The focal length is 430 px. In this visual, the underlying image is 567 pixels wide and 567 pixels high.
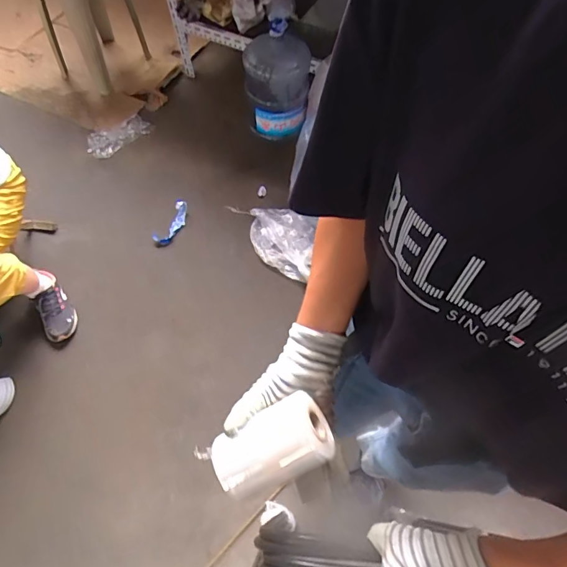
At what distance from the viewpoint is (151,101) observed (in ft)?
6.537

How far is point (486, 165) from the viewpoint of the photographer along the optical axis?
0.989ft

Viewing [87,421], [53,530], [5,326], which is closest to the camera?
[53,530]

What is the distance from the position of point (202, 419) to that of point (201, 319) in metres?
0.445

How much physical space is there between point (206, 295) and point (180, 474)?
697mm

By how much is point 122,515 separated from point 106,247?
3.199ft

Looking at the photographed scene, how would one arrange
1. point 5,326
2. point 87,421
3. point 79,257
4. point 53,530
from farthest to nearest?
point 79,257
point 5,326
point 87,421
point 53,530

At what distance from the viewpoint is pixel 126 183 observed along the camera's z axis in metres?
1.829

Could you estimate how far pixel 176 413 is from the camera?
1.262 metres

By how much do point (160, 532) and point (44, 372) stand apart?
601mm

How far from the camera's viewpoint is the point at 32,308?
145.1 cm

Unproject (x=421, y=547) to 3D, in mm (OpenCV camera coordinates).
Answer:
(120, 230, 374)

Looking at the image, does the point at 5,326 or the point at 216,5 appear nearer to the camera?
the point at 5,326

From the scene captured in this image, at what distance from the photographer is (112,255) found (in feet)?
5.532

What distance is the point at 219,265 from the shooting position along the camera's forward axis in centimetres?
181.3

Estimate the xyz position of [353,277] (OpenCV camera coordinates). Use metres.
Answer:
(0.070, -0.006, 0.433)

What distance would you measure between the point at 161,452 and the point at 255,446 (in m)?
0.892

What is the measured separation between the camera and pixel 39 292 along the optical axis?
4.446 ft

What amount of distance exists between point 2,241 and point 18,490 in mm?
674

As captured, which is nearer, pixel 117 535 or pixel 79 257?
pixel 117 535

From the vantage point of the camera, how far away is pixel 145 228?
177.3 centimetres

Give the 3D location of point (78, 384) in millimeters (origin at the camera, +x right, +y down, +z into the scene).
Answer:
(-625, 308, 1311)

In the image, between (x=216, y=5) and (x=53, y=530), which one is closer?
(x=53, y=530)
